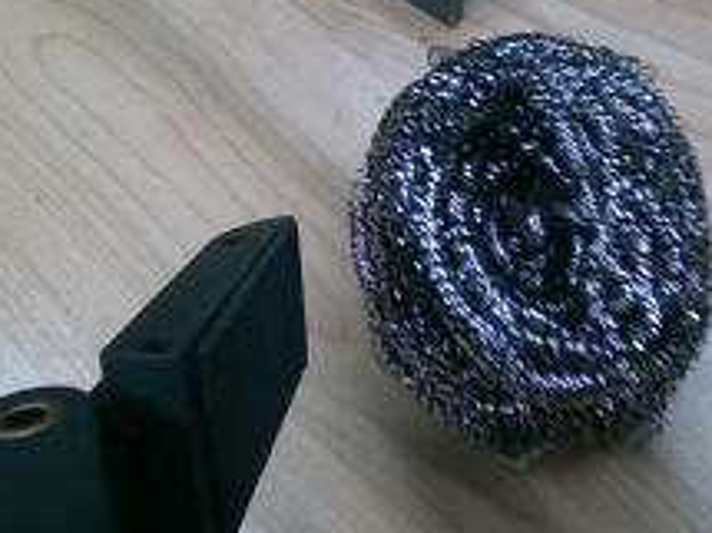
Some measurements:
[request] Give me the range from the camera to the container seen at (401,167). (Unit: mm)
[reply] I can't see the container here.
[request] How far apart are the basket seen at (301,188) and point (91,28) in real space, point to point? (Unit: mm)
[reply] I don't see the basket anywhere in the frame.
